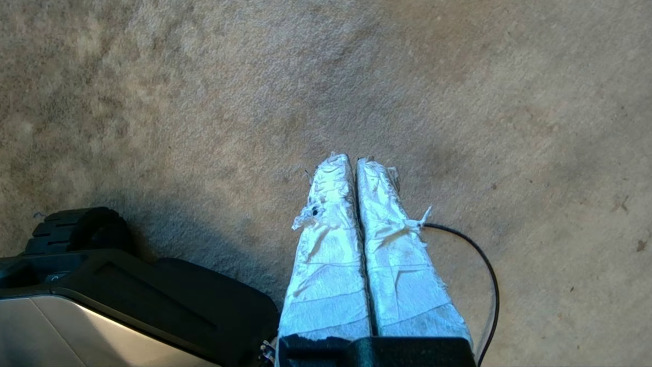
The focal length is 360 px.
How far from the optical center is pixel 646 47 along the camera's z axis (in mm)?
461

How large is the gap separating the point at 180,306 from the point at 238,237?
7.62 inches

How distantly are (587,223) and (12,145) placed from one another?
841 mm

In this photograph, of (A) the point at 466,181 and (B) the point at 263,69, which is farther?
(A) the point at 466,181

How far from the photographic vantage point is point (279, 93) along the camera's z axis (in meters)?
0.471

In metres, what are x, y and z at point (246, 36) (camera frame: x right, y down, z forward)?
(-0.100, -0.185, 0.450)

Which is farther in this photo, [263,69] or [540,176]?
[540,176]

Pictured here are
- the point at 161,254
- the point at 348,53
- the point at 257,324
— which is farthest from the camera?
the point at 161,254

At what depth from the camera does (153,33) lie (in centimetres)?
44.8

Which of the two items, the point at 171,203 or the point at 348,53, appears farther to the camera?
the point at 171,203

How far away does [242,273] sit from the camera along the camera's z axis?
0.547 metres

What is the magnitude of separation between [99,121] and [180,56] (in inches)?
5.77

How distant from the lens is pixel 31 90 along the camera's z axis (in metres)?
0.467

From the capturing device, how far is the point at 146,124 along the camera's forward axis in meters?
0.481

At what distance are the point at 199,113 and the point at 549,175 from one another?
0.499m

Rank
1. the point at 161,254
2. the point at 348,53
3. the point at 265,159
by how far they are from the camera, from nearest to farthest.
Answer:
the point at 348,53, the point at 265,159, the point at 161,254

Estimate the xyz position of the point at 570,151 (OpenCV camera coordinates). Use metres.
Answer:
(0.344, -0.045, 0.499)

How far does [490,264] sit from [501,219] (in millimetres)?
76

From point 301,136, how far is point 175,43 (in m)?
0.199

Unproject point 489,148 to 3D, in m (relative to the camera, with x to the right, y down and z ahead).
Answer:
(0.227, -0.048, 0.496)

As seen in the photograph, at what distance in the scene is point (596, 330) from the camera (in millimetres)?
593

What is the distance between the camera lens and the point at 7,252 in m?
0.537

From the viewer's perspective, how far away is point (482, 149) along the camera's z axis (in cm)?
49.5
